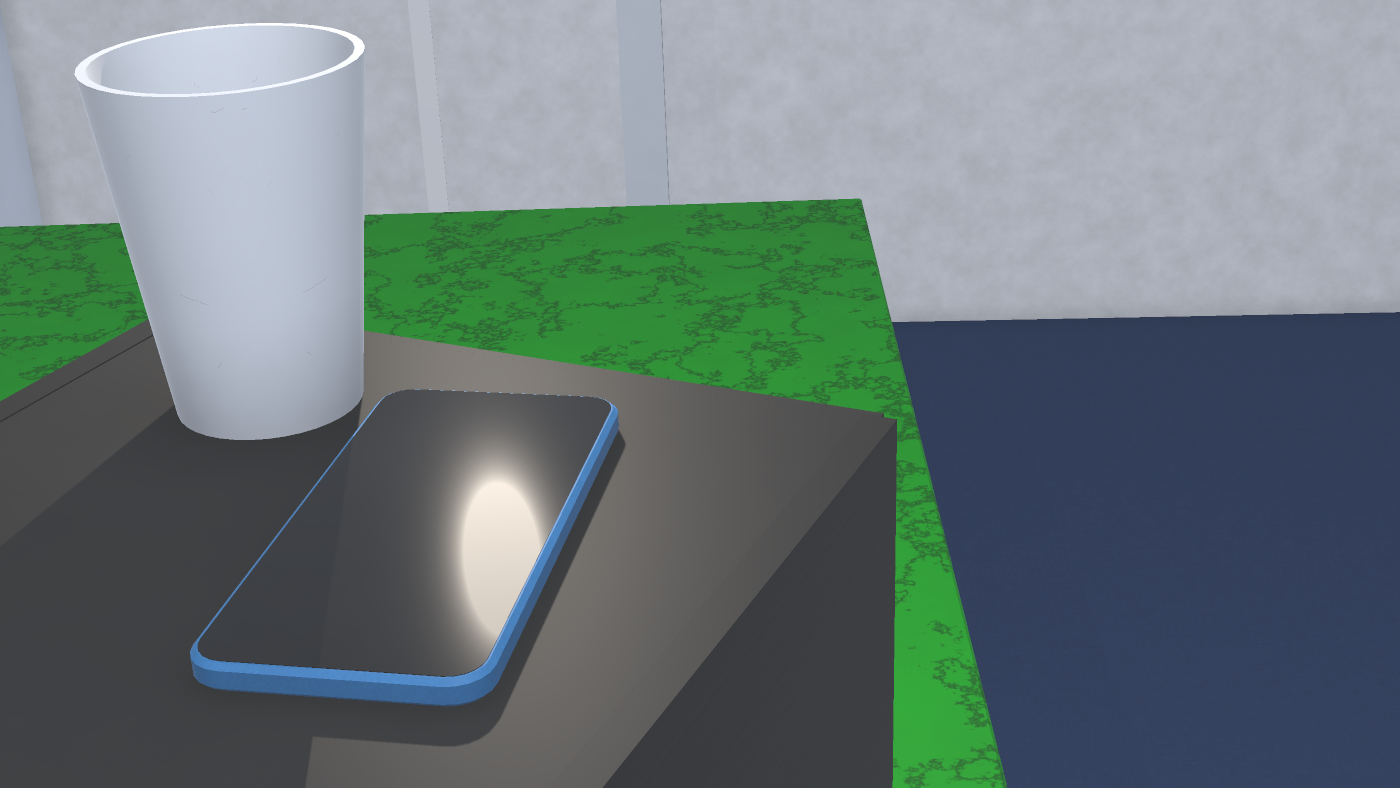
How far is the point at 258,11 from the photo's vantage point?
3647 mm

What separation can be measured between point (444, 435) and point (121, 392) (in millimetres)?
127

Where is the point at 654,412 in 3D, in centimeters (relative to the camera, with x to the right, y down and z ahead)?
(-1.4, 0.6, 58.1)

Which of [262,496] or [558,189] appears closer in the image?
[262,496]

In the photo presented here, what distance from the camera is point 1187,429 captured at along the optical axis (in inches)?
133.29

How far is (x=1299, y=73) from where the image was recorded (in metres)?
3.637

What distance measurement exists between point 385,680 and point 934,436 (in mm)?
3000

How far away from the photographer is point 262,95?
519 millimetres

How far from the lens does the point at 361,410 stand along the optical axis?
0.590m

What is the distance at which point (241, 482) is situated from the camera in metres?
0.547

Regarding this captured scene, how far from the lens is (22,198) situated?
373.7 centimetres

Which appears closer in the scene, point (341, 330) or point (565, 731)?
point (565, 731)

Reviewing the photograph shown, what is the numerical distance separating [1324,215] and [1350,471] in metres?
0.746

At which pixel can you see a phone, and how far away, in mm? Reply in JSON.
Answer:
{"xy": [414, 552], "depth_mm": 489}

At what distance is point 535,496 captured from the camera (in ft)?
1.691

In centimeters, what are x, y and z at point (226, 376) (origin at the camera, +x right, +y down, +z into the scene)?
(-14.3, -0.5, 56.1)

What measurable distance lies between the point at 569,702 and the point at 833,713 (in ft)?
0.451
